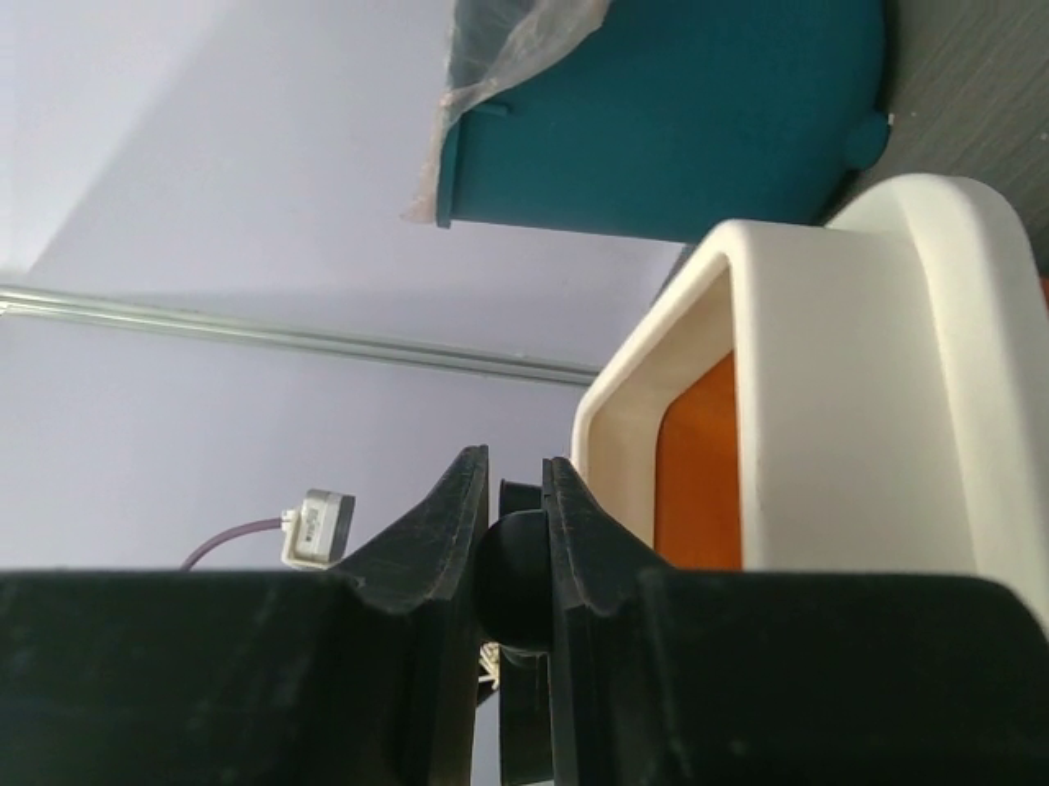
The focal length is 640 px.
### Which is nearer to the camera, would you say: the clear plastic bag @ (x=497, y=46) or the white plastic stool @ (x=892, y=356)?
the white plastic stool

